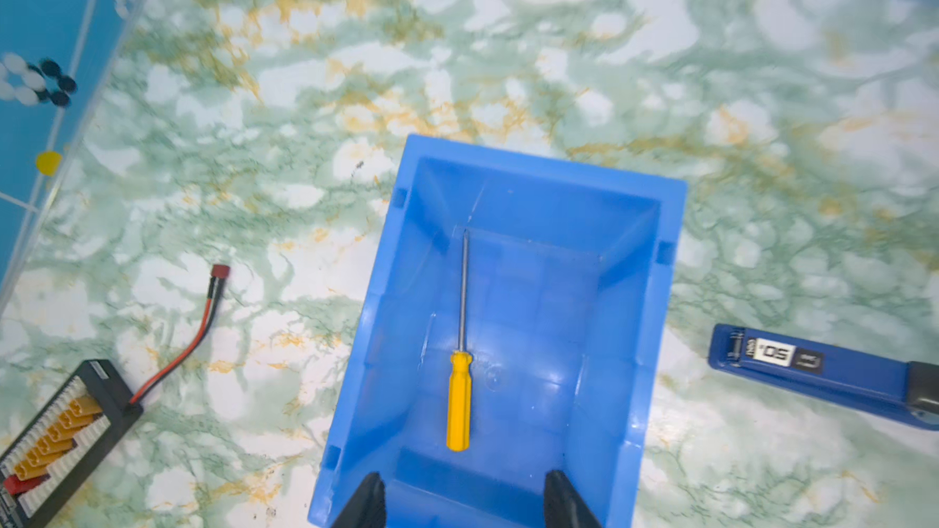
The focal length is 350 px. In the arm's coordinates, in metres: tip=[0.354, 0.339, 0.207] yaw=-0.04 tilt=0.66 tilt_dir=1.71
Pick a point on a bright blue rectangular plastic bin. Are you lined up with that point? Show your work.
Bright blue rectangular plastic bin: pixel (620, 365)
Where the gripper would land if it went straight down: (480, 401)
Offset right in the picture ≈ 0.080 m
Offset up in the picture ≈ 0.029 m
Picture right, in the arm's axes = (cos(yaw), sin(yaw)) = (cos(-0.04), sin(-0.04)) = (0.999, -0.040)
Picture up, in the arm's axes = (-sin(yaw), cos(yaw)) = (0.040, 0.999)
Move = offset right × picture right + offset up × picture up = 0.080 × (0.999, -0.040) + 0.029 × (0.040, 0.999) = (0.081, 0.026) m
Target = tip + move = (0.354, 0.339) + (0.081, 0.026) = (0.435, 0.365) m
Distance to move = √(0.081² + 0.026²) = 0.085 m
Lined up (within 0.02 m)? 0.085 ≥ 0.02, so no
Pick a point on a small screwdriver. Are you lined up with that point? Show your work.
Small screwdriver: pixel (460, 365)
Where the gripper would land if it went straight down: (480, 401)
Offset right in the picture ≈ -0.014 m
Offset up in the picture ≈ 0.027 m
Picture right, in the arm's axes = (cos(yaw), sin(yaw)) = (cos(-0.04), sin(-0.04)) = (0.999, -0.040)
Picture up, in the arm's axes = (-sin(yaw), cos(yaw)) = (0.040, 0.999)
Move = offset right × picture right + offset up × picture up = -0.014 × (0.999, -0.040) + 0.027 × (0.040, 0.999) = (-0.013, 0.028) m
Target = tip + move = (0.354, 0.339) + (-0.013, 0.028) = (0.341, 0.367) m
Distance to move = √((-0.013)² + 0.028²) = 0.031 m
Lined up (within 0.02 m)? 0.031 ≥ 0.02, so no
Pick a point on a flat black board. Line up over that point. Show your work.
Flat black board: pixel (57, 446)
Where the gripper would land if it went straight down: (480, 401)
Offset right in the picture ≈ -0.378 m
Offset up in the picture ≈ -0.040 m
Picture right, in the arm's axes = (cos(yaw), sin(yaw)) = (cos(-0.04), sin(-0.04)) = (0.999, -0.040)
Picture up, in the arm's axes = (-sin(yaw), cos(yaw)) = (0.040, 0.999)
Move = offset right × picture right + offset up × picture up = -0.378 × (0.999, -0.040) + (-0.040) × (0.040, 0.999) = (-0.379, -0.025) m
Target = tip + move = (0.354, 0.339) + (-0.379, -0.025) = (-0.025, 0.314) m
Distance to move = √((-0.379)² + (-0.025)²) = 0.380 m
Lined up to begin with (within 0.02 m)? 0.380 ≥ 0.02, so no
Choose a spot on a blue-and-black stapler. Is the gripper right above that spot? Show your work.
Blue-and-black stapler: pixel (814, 365)
Where the gripper would land if it went straight down: (480, 401)
Offset right in the picture ≈ 0.210 m
Offset up in the picture ≈ 0.027 m
Picture right, in the arm's axes = (cos(yaw), sin(yaw)) = (cos(-0.04), sin(-0.04)) = (0.999, -0.040)
Picture up, in the arm's axes = (-sin(yaw), cos(yaw)) = (0.040, 0.999)
Move = offset right × picture right + offset up × picture up = 0.210 × (0.999, -0.040) + 0.027 × (0.040, 0.999) = (0.211, 0.019) m
Target = tip + move = (0.354, 0.339) + (0.211, 0.019) = (0.565, 0.358) m
Distance to move = √(0.211² + 0.019²) = 0.212 m
Lined up (within 0.02 m)? 0.212 ≥ 0.02, so no
